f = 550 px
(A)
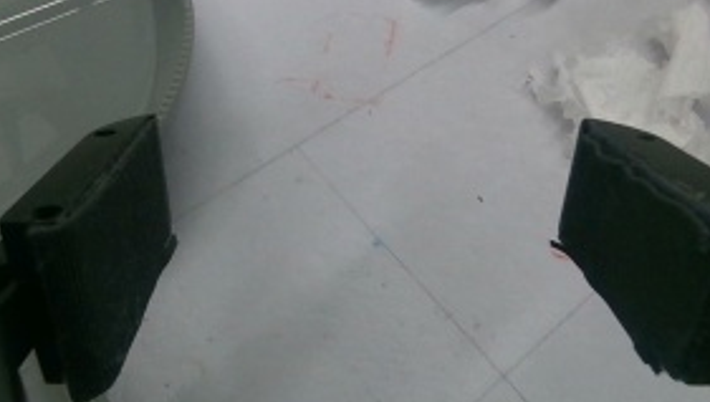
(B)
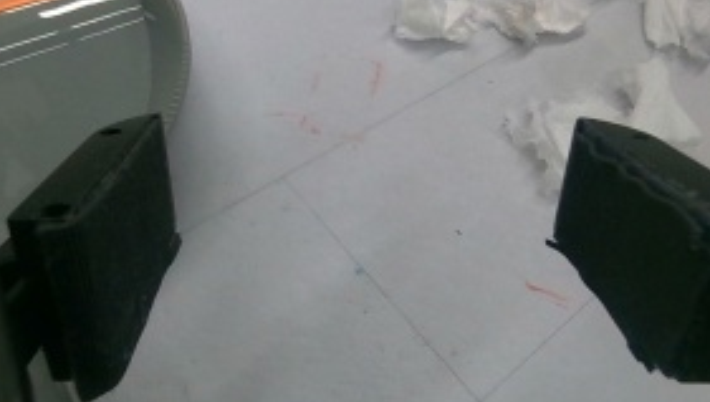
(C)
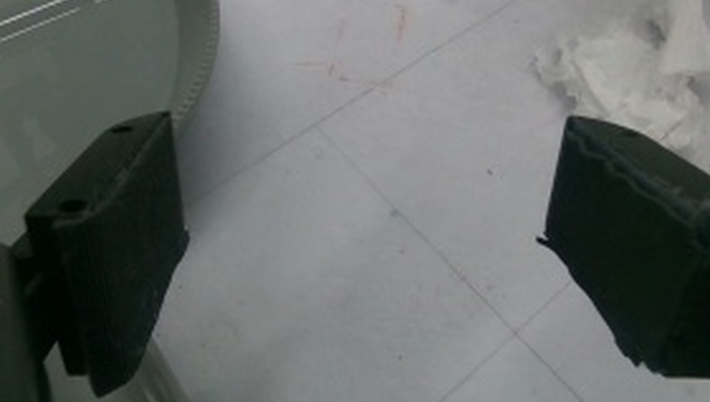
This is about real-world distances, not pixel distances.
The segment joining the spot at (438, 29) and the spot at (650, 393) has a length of 14cm.
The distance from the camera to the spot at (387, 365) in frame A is 14cm.
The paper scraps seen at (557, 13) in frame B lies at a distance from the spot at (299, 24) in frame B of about 11cm.
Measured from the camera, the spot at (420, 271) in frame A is 16cm away.
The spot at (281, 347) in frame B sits 15cm from the camera.
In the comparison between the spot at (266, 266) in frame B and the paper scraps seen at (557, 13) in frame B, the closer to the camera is the spot at (266, 266) in frame B.
